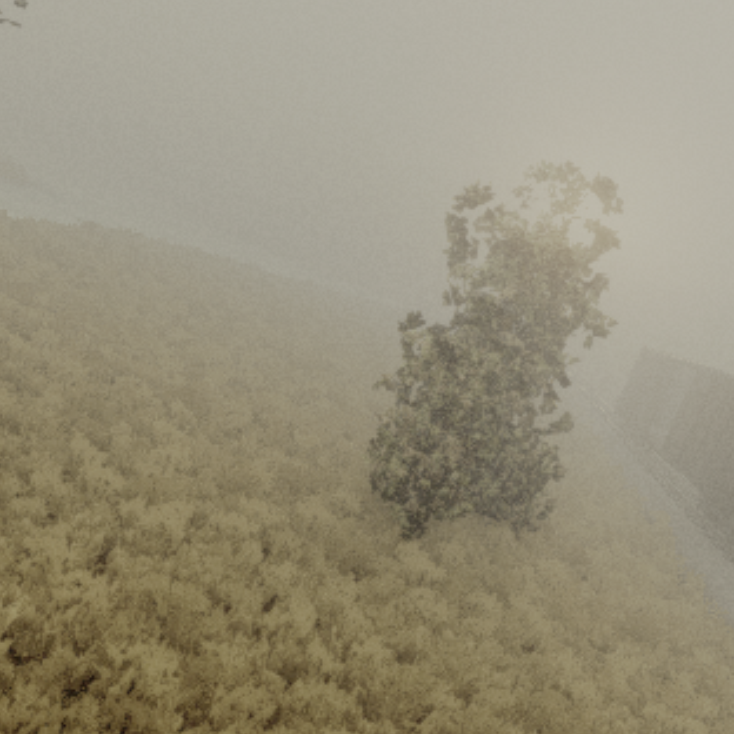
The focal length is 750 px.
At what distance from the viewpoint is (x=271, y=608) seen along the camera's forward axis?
1001cm

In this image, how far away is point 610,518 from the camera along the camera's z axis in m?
20.0

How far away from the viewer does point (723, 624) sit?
1475 cm

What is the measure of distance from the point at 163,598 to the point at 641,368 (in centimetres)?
3168

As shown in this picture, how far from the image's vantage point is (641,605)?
45.9ft

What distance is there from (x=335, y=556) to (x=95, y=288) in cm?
1395

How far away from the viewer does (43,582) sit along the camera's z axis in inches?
332

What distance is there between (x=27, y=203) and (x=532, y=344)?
1194 inches

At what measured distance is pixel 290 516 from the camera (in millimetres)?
12588

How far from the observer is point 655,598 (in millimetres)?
14667

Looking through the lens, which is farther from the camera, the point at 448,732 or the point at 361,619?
the point at 361,619

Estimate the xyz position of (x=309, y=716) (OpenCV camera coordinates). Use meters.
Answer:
(-0.52, 3.53, 7.85)

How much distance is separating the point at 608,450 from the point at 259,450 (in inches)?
871

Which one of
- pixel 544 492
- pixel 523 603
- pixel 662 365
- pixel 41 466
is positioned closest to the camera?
pixel 41 466

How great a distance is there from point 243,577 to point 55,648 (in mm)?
2782

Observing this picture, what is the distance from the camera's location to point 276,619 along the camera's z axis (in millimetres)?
8796

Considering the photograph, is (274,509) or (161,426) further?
(161,426)

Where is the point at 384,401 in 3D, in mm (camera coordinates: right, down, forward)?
(702, 1078, 23830)

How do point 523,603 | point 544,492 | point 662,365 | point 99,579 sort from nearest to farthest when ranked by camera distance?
point 99,579 → point 523,603 → point 544,492 → point 662,365

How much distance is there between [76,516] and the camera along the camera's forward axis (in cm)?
966

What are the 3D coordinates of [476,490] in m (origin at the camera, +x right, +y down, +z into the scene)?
(2.40, 2.63, 15.87)

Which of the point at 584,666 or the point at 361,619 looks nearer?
the point at 361,619
